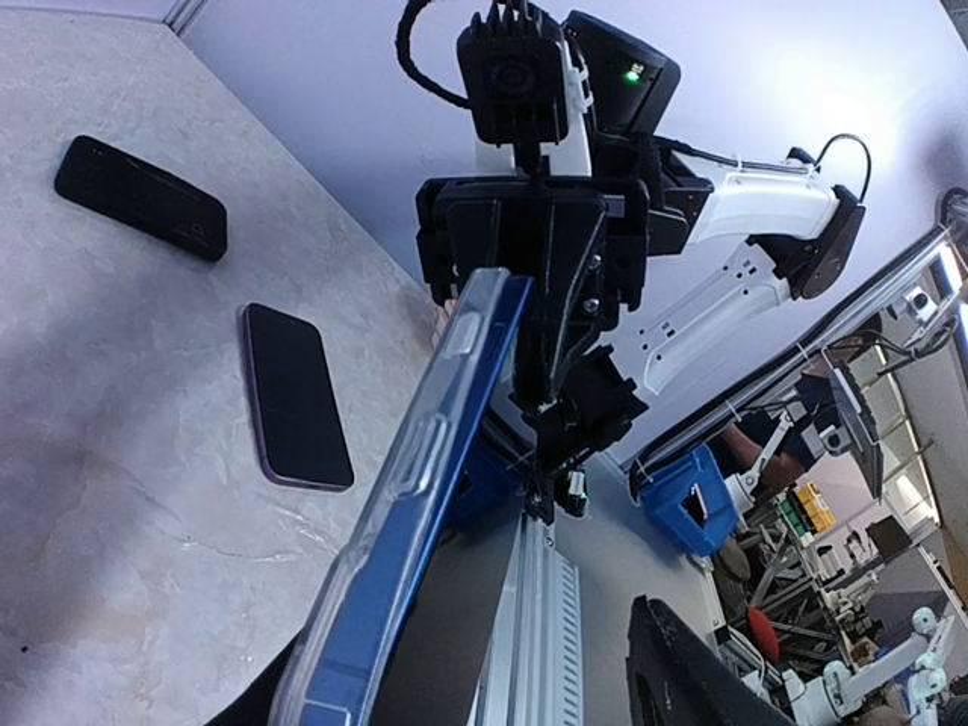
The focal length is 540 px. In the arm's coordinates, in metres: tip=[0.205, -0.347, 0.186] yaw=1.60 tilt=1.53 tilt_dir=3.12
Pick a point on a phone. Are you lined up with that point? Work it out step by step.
Phone: at (99, 177)
Where the gripper would land if it went straight down: below the image
Offset right in the image ≈ -0.238 m
Offset up in the image ≈ 0.273 m
Image right, in the arm's axes = (cos(yaw), sin(yaw)) = (cos(1.60), sin(1.60)) = (-0.029, 1.000)
Image up, in the arm's axes = (-sin(yaw), cos(yaw)) = (-1.000, -0.029)
Move = offset right × image right + offset up × image up = -0.238 × (-0.029, 1.000) + 0.273 × (-1.000, -0.029) = (-0.266, -0.246) m
New position = tip + move = (0.205, -0.347) + (-0.266, -0.246) = (-0.061, -0.593) m
Distance to move = √((-0.266)² + (-0.246)²) = 0.362 m
Lined up (within 0.02 m)? 0.362 ≥ 0.02, so no
